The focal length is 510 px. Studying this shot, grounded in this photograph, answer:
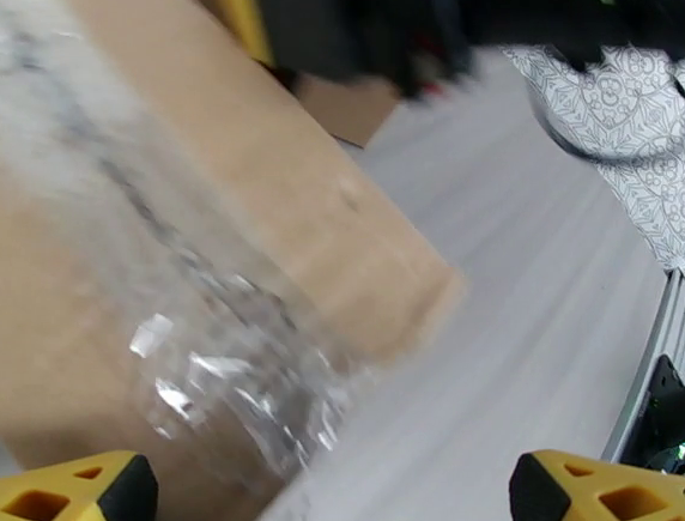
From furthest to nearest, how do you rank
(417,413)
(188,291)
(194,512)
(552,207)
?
(552,207) > (417,413) > (188,291) > (194,512)

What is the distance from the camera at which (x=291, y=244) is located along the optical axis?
14.0 cm

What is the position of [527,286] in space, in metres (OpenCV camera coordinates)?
(0.168, 0.025, 0.438)

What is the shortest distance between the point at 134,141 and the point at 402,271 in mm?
89

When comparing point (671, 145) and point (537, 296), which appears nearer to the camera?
point (537, 296)

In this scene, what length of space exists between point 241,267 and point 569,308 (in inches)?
16.30

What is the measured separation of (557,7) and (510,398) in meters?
0.31

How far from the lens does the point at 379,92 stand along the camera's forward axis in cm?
36.1

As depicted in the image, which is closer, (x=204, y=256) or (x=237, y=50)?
(x=204, y=256)

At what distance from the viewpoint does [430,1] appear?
117mm

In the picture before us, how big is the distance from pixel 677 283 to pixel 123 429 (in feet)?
2.52

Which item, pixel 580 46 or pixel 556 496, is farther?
pixel 580 46

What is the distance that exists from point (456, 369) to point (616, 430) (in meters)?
0.21

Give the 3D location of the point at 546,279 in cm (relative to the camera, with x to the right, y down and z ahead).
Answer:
(19.7, 1.9, 45.9)

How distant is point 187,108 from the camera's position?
0.14m

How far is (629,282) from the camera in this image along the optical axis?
21.58 inches

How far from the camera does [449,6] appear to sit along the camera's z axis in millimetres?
119

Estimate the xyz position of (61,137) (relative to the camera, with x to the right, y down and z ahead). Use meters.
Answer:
(-0.076, -0.033, 0.117)

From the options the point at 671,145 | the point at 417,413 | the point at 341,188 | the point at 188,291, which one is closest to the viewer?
the point at 188,291

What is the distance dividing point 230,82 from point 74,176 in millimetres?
64

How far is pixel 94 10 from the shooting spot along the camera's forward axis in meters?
0.14

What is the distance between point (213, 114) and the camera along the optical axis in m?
0.15

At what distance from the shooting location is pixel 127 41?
141 millimetres
